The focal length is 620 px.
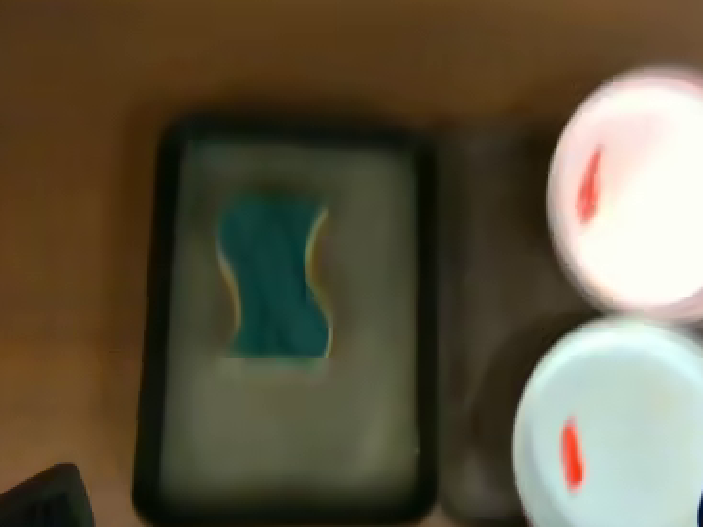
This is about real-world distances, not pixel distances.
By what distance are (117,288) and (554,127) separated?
34.8 cm

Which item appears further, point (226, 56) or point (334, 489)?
point (226, 56)

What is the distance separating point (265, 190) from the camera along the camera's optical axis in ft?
1.492

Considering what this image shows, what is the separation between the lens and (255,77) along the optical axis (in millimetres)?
477

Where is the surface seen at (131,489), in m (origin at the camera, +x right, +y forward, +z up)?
(-0.142, 0.412, -0.147)

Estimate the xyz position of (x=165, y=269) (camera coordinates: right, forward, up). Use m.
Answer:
(-0.126, 0.437, -0.004)

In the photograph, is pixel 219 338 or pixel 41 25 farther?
pixel 41 25

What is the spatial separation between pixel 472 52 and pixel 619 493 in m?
0.354

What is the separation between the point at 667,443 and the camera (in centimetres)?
43.8

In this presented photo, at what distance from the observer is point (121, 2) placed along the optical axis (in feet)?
1.579

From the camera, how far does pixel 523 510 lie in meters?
0.425

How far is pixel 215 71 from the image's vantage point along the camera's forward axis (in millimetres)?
475

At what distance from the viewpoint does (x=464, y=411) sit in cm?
43.5

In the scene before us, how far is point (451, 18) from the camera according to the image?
0.500 m

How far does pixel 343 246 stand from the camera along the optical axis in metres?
0.451

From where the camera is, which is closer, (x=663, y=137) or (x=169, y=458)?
(x=169, y=458)

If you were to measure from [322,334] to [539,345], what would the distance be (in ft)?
0.534

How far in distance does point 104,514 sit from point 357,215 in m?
0.260

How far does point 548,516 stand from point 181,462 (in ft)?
0.827

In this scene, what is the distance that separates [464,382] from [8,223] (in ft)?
1.094

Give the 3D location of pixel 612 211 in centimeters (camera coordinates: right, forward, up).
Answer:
(20.2, 46.7, 4.0)
